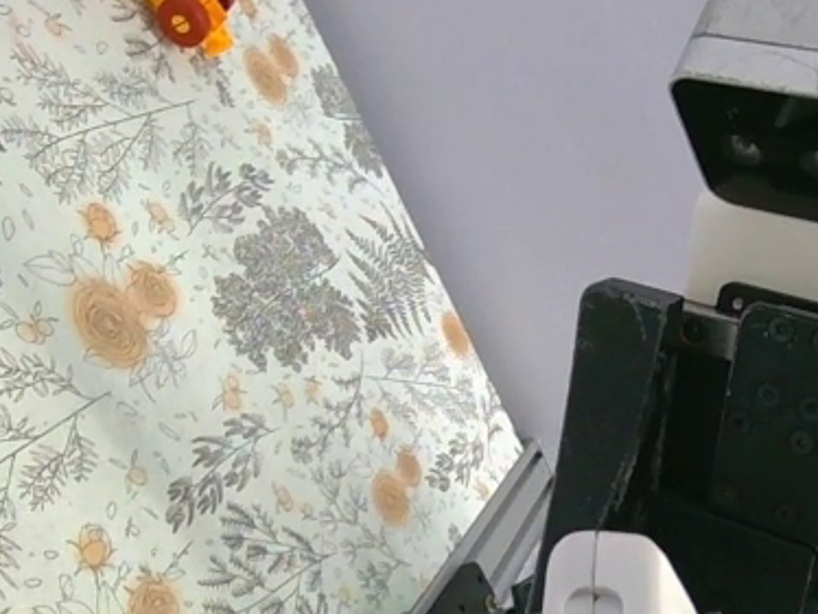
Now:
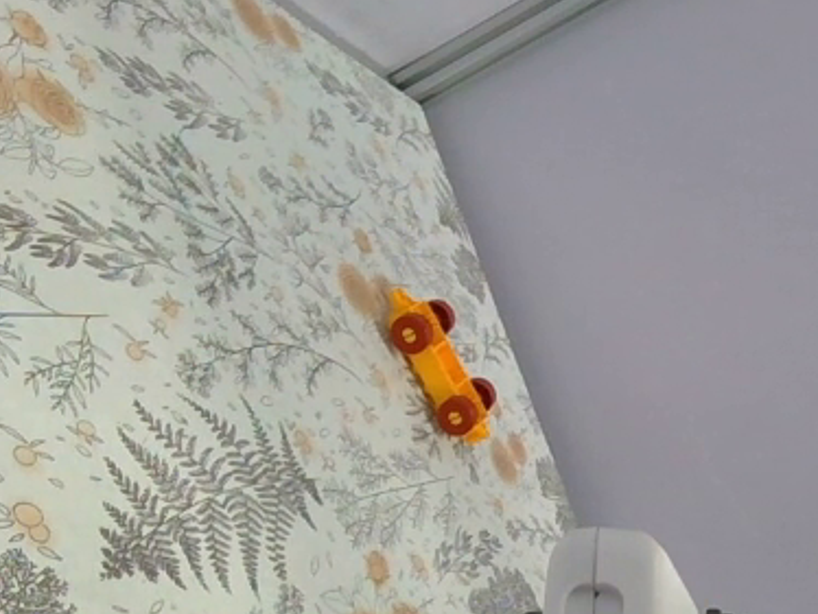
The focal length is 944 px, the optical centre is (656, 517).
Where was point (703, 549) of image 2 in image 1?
[518, 171]
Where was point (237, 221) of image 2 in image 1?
out of view
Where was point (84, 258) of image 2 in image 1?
out of view
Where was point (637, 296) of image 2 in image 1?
out of view
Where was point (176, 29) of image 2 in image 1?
out of view
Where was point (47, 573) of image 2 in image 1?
out of view
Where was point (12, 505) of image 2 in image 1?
out of view
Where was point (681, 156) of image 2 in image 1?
out of view
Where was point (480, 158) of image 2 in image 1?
out of view
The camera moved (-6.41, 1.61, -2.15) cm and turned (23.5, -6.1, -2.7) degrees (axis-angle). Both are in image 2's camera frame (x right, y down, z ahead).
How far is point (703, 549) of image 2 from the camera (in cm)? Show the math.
In image 1: (518, 171)
Lens distortion: small
Without the rotation = (518, 171) rotated by (-23.5, 6.1, 2.7) degrees = (632, 571)
Shift in x = 632 − 703 = -71 px
Pixels from centre = 632 − 656 = -24 px
Depth = (focal length × move right − pixels from centre × move ahead) ÷ shift = (944 × (-6.41) − (-24) × (-2.15)) ÷ (-71) = (-6051.04 − 51.6) ÷ (-71) = -6102.64 ÷ (-71) = 86.0 cm
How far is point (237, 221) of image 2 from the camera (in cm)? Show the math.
In image 1: out of view, so can't triangulate
Depth by eye ≈ 53.1 cm
